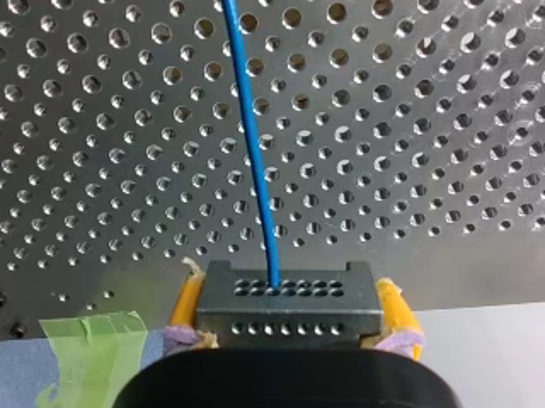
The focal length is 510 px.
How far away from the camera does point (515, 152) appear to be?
269 mm

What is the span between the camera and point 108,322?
1.157 feet

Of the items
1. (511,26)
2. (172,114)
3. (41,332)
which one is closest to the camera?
(511,26)

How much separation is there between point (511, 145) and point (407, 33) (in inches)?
3.33

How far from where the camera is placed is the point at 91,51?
245mm

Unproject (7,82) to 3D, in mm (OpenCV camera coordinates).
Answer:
(-129, -59, 255)

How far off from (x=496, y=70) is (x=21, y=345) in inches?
16.07

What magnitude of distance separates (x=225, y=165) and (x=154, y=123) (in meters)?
0.043

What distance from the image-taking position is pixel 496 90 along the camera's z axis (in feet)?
0.819

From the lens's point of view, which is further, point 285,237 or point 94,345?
point 94,345

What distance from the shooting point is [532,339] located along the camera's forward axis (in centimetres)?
38.4

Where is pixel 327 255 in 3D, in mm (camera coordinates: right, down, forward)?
(34, 32, 314)

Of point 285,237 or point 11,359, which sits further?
point 11,359

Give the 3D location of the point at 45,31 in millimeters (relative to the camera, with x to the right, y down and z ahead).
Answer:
(-104, -79, 240)

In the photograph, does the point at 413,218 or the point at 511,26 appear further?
the point at 413,218

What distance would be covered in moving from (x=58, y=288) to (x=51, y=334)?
0.156 ft

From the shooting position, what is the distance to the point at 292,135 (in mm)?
266

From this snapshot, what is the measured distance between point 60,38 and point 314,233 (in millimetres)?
167

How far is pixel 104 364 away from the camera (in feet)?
1.184

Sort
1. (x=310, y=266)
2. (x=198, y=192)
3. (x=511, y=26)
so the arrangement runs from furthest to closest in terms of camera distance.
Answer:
(x=310, y=266) → (x=198, y=192) → (x=511, y=26)

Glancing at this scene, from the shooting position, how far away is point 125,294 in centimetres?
33.7

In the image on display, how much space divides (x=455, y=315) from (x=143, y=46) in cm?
27.8

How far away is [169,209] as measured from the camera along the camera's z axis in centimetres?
29.9
